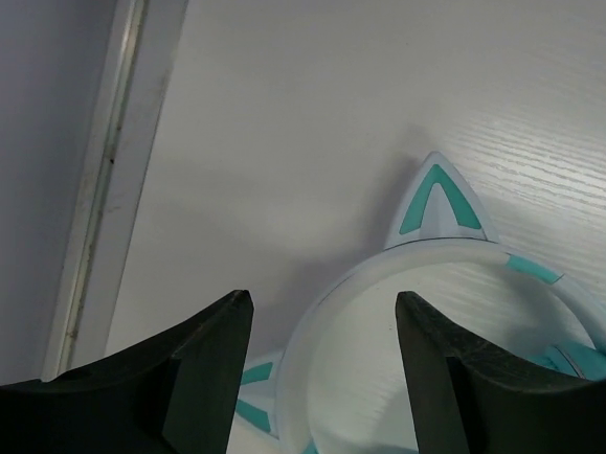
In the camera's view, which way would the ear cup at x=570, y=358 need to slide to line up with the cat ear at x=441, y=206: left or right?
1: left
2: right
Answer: 1
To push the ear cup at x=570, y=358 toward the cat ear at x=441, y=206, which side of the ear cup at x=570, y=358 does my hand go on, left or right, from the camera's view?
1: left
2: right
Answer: 2
